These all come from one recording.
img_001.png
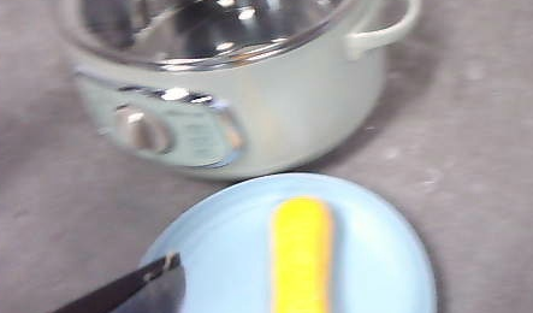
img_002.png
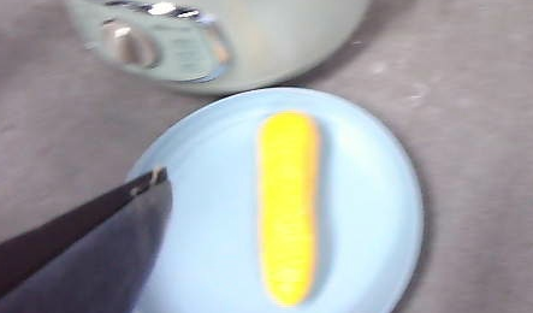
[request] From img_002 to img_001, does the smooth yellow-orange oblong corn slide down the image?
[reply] Yes.
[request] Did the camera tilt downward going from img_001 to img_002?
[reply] Yes.
